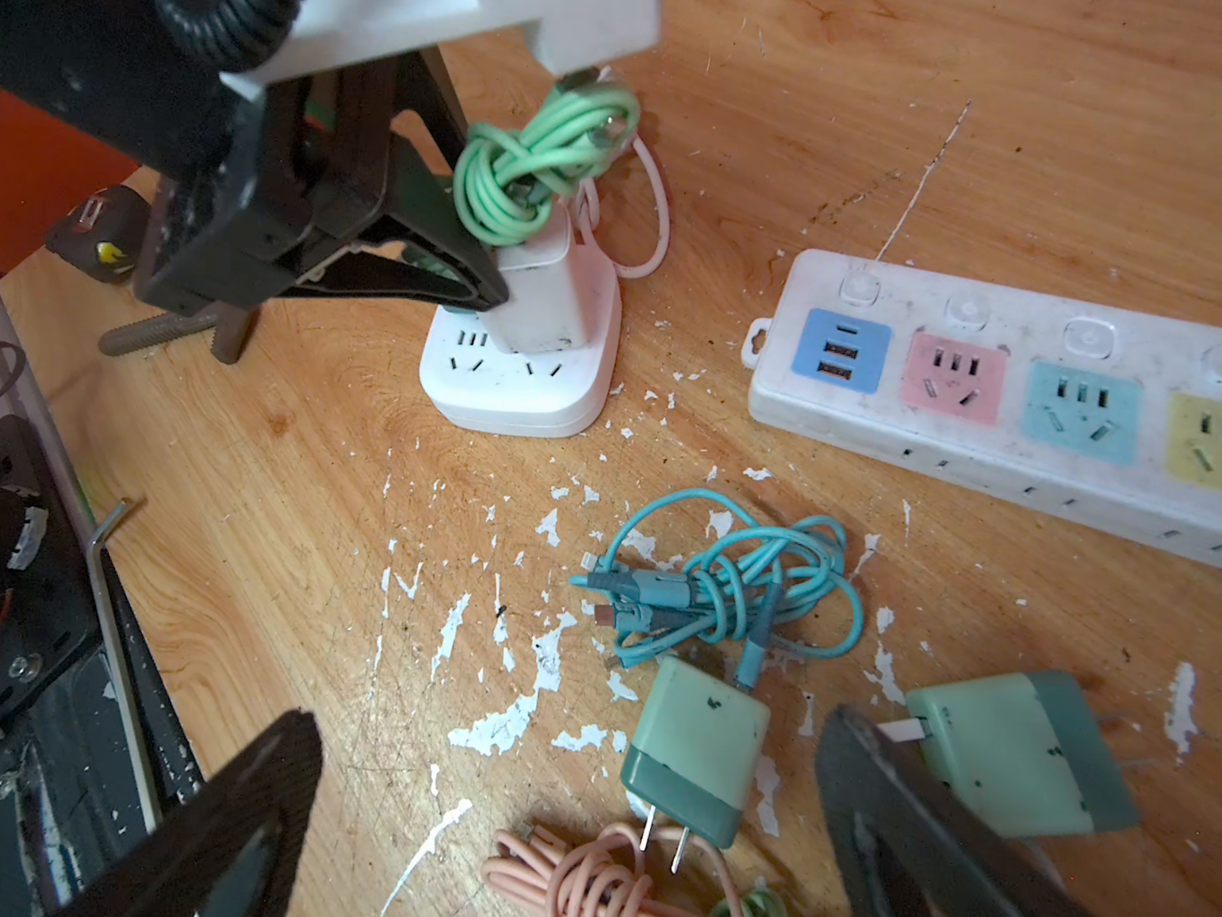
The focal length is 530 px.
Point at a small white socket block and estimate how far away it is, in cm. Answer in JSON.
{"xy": [525, 398], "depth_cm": 25.8}
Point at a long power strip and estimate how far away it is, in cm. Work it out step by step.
Position in the image: (1060, 414)
Edge pixels: (1034, 508), (1098, 305)
Span in the image = √((1098 - 1034)² + (508 - 305)²) = 213 px
Real span ≈ 8.1 cm
Depth = focal length · real span / span in the image = 530 · 8.1 / 213 = 20.2 cm
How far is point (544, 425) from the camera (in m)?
0.265
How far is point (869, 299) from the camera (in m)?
0.236
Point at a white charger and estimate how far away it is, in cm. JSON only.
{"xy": [545, 307], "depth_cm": 22.6}
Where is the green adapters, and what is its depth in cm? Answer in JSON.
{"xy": [698, 753], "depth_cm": 18.4}
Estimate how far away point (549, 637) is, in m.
0.238
